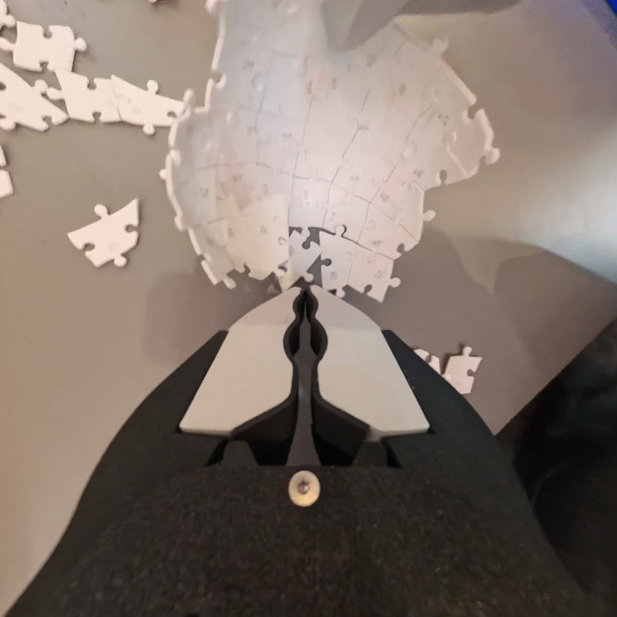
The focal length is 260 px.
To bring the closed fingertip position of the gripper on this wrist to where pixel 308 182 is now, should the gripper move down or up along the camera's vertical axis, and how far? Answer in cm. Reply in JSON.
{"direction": "up", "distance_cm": 6.3}

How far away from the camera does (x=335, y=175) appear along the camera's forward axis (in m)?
0.147

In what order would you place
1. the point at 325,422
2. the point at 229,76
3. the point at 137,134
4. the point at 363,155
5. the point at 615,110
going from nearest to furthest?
the point at 325,422
the point at 229,76
the point at 363,155
the point at 137,134
the point at 615,110

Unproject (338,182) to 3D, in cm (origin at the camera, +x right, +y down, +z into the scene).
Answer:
(1.7, -7.3, 14.9)

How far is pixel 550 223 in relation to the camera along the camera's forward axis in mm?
216

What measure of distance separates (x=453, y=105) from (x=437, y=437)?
0.416 ft

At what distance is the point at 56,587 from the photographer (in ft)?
0.134

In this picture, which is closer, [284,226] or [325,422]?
[325,422]

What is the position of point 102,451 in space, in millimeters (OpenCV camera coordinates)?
(-109, 75, 137)

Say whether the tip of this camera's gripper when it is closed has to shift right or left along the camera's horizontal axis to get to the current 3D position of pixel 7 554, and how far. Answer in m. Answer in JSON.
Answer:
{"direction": "left", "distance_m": 0.143}

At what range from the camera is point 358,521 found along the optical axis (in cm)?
4.5

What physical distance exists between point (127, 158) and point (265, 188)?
0.088m

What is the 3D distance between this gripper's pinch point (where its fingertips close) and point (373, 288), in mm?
47

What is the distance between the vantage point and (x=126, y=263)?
14.8cm

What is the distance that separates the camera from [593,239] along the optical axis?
0.224 metres

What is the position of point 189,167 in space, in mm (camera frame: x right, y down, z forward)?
(-50, -59, 108)

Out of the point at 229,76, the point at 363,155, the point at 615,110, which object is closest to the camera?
the point at 229,76

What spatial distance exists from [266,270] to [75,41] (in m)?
0.175

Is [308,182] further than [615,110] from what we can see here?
No

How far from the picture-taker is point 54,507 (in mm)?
130

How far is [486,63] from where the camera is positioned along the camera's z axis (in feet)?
0.723

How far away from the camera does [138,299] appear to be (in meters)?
0.148

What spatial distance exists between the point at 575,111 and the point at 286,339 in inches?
13.64

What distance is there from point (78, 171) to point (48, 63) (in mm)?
67

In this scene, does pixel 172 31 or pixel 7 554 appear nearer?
pixel 7 554

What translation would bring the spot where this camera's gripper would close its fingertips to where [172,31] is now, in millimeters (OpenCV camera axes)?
(-87, -170, 25)

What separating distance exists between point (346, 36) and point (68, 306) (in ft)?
0.588
